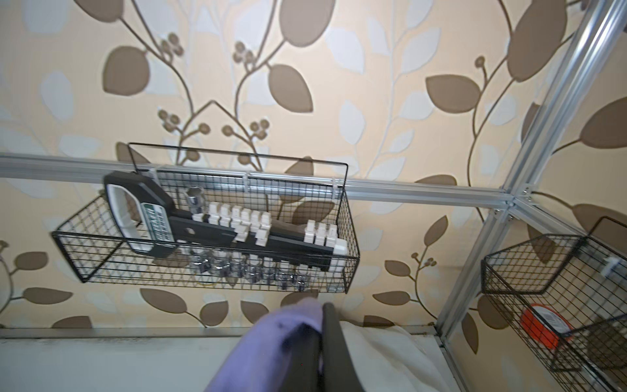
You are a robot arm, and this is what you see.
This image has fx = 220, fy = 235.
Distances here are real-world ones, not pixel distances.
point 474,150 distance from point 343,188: 26.8 cm.
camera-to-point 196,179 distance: 40.1 cm.
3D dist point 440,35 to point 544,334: 44.4 cm.
